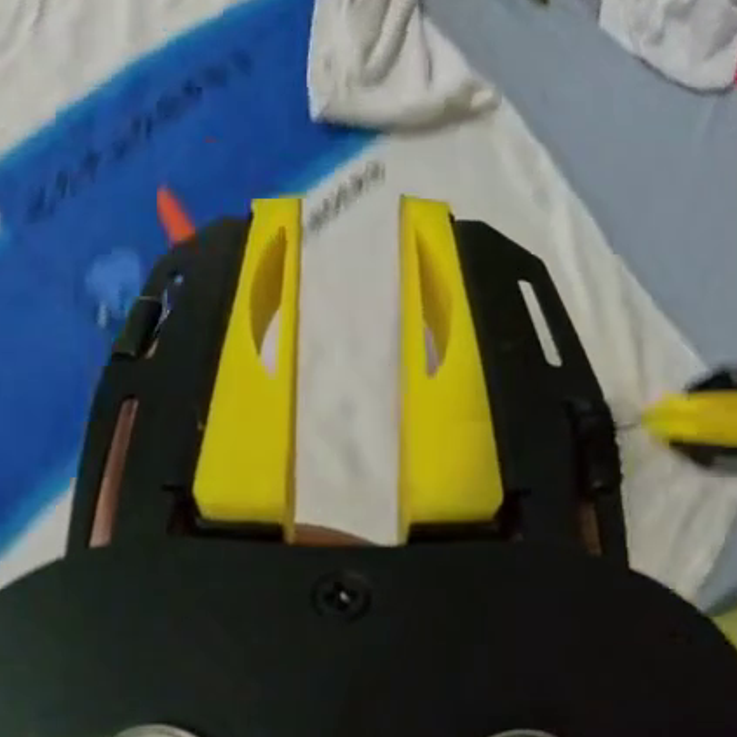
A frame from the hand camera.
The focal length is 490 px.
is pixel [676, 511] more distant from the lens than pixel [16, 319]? yes
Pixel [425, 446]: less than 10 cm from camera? yes
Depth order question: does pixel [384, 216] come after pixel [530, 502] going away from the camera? yes
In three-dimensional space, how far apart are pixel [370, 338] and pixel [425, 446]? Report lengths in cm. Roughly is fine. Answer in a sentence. That's roughly 23 cm.
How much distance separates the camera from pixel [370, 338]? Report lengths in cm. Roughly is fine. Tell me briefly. Estimated at 30 cm.
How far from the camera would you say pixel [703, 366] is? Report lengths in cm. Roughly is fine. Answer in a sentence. The depth is 39 cm.
